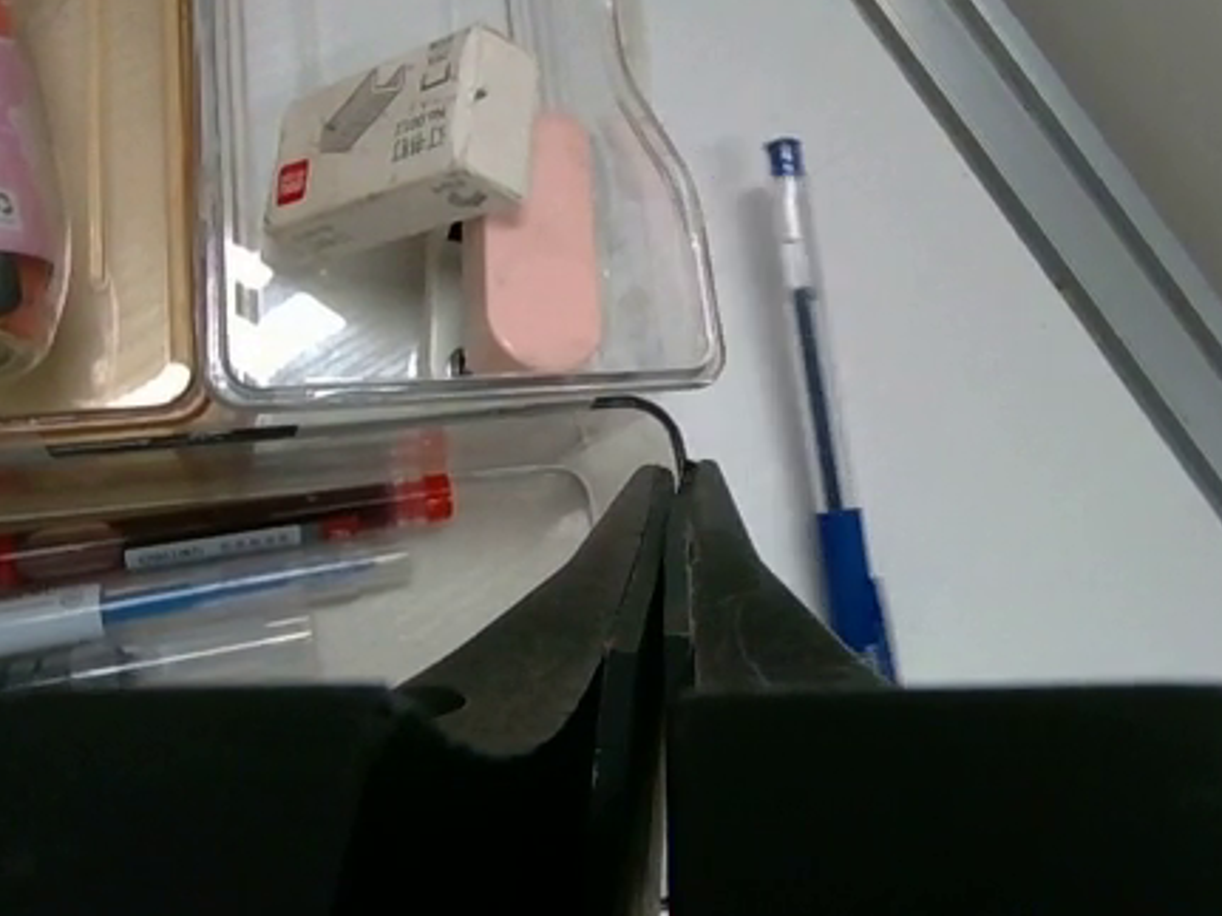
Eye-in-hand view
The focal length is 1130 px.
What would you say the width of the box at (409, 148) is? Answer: roughly 3.2 centimetres
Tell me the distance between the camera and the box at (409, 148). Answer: roughly 19.6 centimetres
